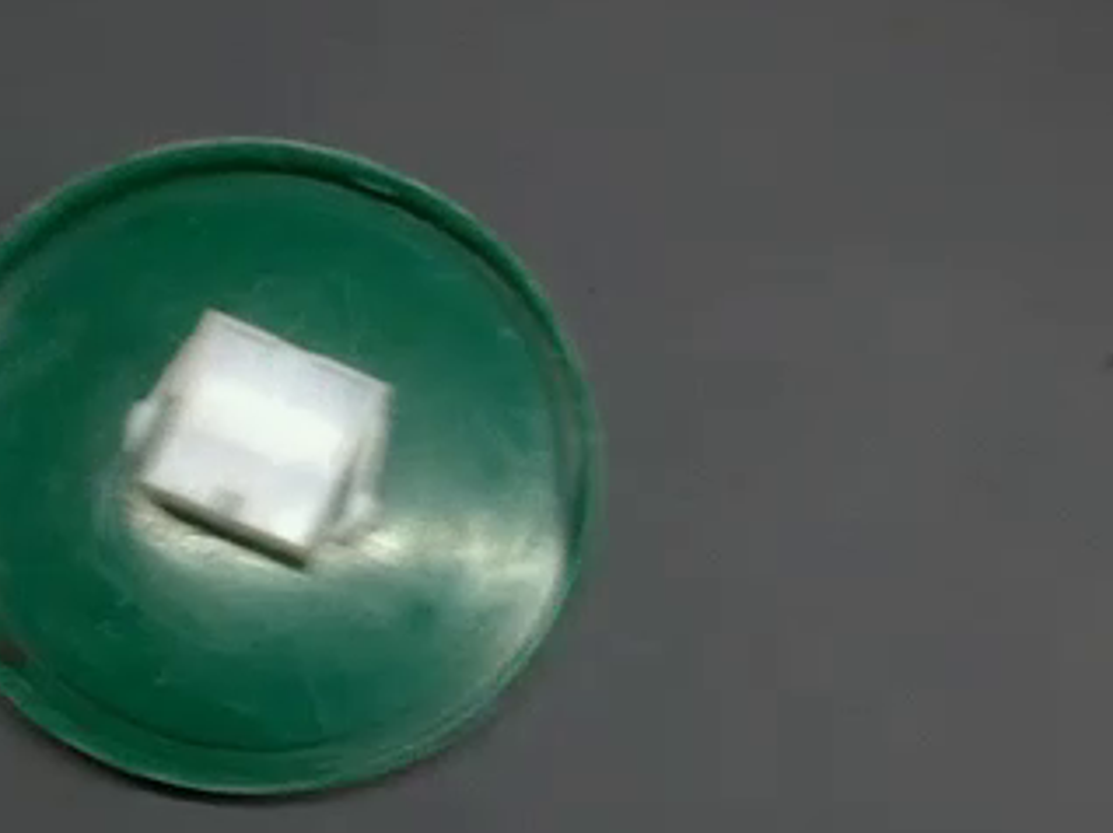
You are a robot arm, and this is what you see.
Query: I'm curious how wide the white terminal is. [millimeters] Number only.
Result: 32
